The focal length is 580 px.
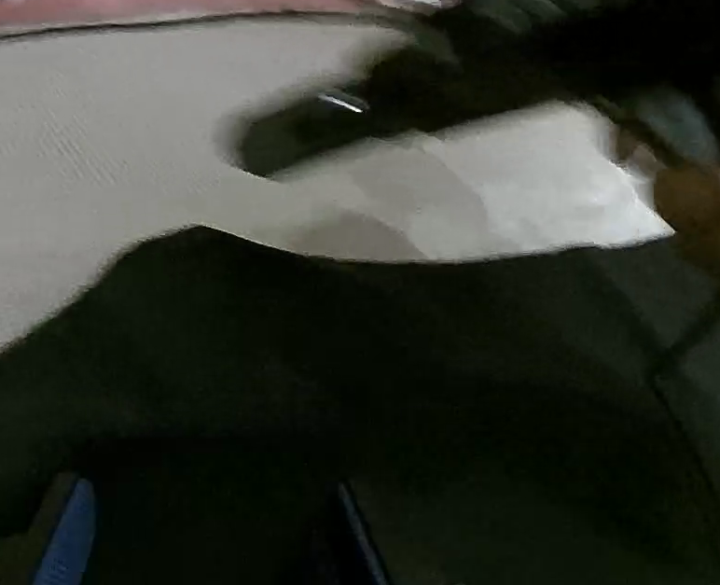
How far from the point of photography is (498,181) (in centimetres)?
38.5

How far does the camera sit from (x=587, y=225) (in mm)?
399

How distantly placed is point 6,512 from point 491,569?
140 millimetres

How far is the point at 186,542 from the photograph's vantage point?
0.415 ft

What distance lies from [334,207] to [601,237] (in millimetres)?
219

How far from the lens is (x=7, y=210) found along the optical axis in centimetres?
20.8

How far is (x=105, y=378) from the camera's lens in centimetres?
15.4

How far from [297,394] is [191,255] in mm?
65

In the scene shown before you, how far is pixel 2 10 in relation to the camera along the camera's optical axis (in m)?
0.28

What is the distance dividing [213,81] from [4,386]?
10.03 inches

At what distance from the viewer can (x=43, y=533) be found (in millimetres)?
84

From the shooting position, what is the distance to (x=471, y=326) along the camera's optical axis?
0.23 meters

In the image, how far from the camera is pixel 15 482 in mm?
118

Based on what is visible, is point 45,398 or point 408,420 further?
point 408,420

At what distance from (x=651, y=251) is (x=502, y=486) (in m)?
0.29

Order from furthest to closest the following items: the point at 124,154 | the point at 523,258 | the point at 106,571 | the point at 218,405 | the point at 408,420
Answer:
the point at 523,258 → the point at 124,154 → the point at 408,420 → the point at 218,405 → the point at 106,571

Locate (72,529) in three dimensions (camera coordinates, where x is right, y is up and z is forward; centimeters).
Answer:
(-5.4, -4.7, 9.4)

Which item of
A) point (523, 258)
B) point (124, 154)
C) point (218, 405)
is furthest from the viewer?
point (523, 258)

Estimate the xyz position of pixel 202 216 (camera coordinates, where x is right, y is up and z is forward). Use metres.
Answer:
(-0.069, 0.034, 0.248)

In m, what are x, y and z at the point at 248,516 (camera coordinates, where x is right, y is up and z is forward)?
(-0.027, -0.058, 0.139)

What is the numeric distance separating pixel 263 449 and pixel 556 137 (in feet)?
1.46

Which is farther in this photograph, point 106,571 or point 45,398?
point 45,398

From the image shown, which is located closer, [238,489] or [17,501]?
[17,501]
